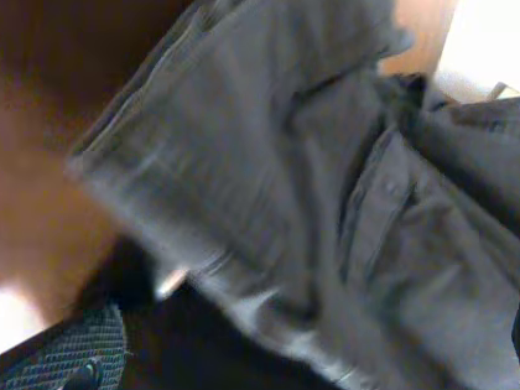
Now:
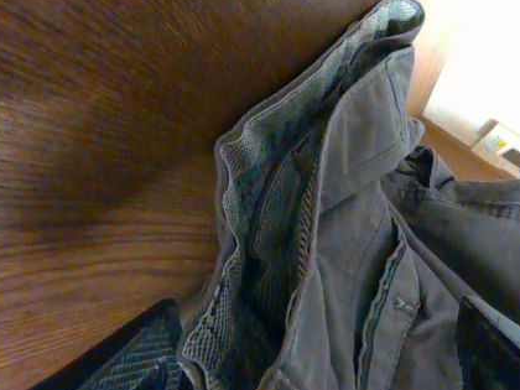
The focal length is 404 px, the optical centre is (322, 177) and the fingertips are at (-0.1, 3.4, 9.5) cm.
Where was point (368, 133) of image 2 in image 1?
[343, 9]
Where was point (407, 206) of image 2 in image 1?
[403, 128]
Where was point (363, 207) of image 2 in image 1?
[349, 93]
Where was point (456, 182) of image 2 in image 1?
[450, 107]
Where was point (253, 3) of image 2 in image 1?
out of view
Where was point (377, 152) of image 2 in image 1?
[355, 31]
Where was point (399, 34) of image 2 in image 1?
out of view
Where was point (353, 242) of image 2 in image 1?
[340, 122]
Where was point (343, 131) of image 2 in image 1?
[313, 4]
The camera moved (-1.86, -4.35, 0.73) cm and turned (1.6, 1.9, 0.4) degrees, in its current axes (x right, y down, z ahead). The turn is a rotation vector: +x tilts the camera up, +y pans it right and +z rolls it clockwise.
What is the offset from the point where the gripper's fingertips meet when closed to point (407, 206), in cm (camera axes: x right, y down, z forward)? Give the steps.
In image 1: (403, 128)
Lens distortion: small
Without the rotation = (403, 128) rotated by (-1.6, -1.9, -0.4) degrees = (389, 139)
Parallax in y = 139 − 206 = -67 px
Pixels from centre = 139 − 177 = -38 px
Depth = (focal length × move down − pixels from centre × move ahead) ÷ parallax = (404 × (-4.35) − (-38) × 0.73) ÷ (-67) = (-1757.4 − (-27.74)) ÷ (-67) = -1729.66 ÷ (-67) = 25.8 cm
Right of the camera = (x − centre x) × depth ÷ focal length = (407 − 322) × 25.8 ÷ 404 = 5.4 cm
Down from the camera = (y − centre y) × depth ÷ focal length = (206 − 177) × 25.8 ÷ 404 = 1.9 cm
Offset = (right, down, depth) − fingertips = (5.4, 1.9, 25.8) − (-0.1, 3.4, 9.5) = (5.5, -1.5, 16.3) cm
Would closing now pinch that exact spot? no
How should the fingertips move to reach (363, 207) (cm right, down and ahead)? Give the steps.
In image 1: (349, 93)
Lens distortion: small
Without the rotation = (349, 93) rotated by (-1.6, -1.9, -0.4) degrees = (335, 105)
Parallax in y = 105 − 207 = -102 px
Pixels from centre = 105 − 177 = -72 px
Depth = (focal length × move down − pixels from centre × move ahead) ÷ parallax = (404 × (-4.35) − (-72) × 0.73) ÷ (-102) = (-1757.4 − (-52.56)) ÷ (-102) = -1704.84 ÷ (-102) = 16.7 cm
Right of the camera = (x − centre x) × depth ÷ focal length = (363 − 322) × 16.7 ÷ 404 = 1.7 cm
Down from the camera = (y − centre y) × depth ÷ focal length = (207 − 177) × 16.7 ÷ 404 = 1.2 cm
Offset = (right, down, depth) − fingertips = (1.7, 1.2, 16.7) − (-0.1, 3.4, 9.5) = (1.8, -2.2, 7.2) cm
Would closing now pinch that exact spot? no
